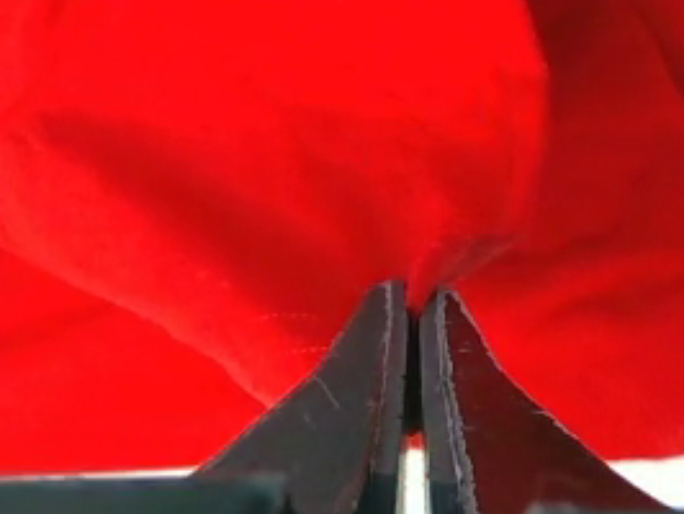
estimated depth of the spot at pixel x=528, y=304: 24.9 cm
camera-nearest of the spot at pixel x=608, y=489 and the spot at pixel x=37, y=386: The spot at pixel x=608, y=489
nearest pick (the spot at pixel x=214, y=368, the spot at pixel x=477, y=443): The spot at pixel x=477, y=443
measured depth of the spot at pixel x=425, y=124: 24.0 cm
lens-to-spot at pixel x=672, y=422 distance: 24.5 cm
